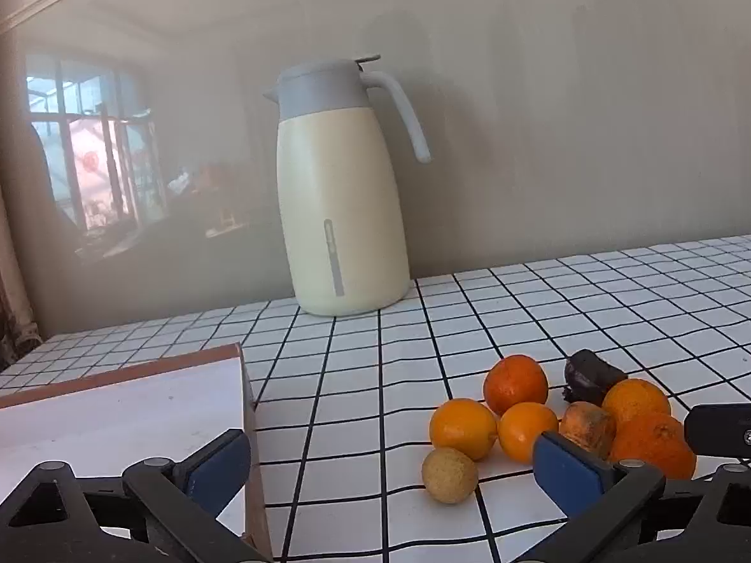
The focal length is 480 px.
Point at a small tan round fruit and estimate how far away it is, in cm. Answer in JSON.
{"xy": [447, 471], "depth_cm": 21.2}
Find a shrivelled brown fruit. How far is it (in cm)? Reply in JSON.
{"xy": [589, 425], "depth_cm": 20.8}
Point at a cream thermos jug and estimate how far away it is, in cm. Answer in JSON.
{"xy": [341, 215], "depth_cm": 46.8}
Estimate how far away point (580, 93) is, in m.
0.555
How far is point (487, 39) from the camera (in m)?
0.533
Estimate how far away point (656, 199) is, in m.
0.599
